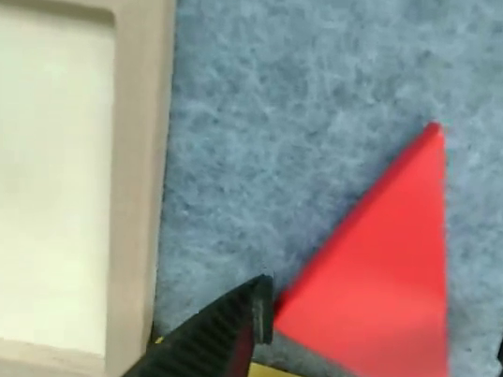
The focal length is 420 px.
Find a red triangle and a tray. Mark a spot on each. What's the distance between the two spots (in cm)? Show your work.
Red triangle: at (383, 274), depth: about 10.8 cm
Tray: at (143, 171), depth: about 10.0 cm
Offset in the image plane: about 6.4 cm
Depth offset = 10.8 - 10.0 = 0.8 cm
Straight-line distance = sqrt(offset in the image plane^2 + depth offset^2) = sqrt(6.4^2 + 0.8^2) = 6.4 cm
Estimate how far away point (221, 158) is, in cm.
10.7
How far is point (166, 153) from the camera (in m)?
0.107
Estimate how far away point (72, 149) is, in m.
0.105
